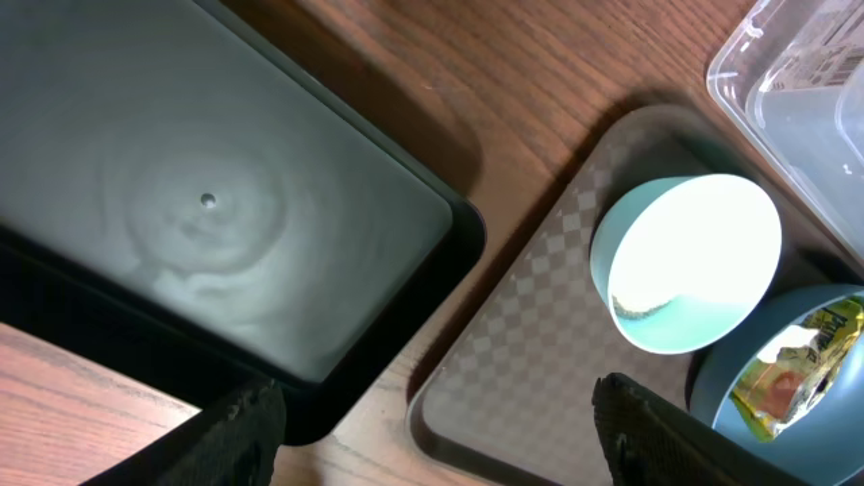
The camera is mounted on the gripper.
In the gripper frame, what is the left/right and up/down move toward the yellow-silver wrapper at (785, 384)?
right: 260 millimetres, down: 163 millimetres
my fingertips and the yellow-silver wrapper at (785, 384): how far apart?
353 millimetres
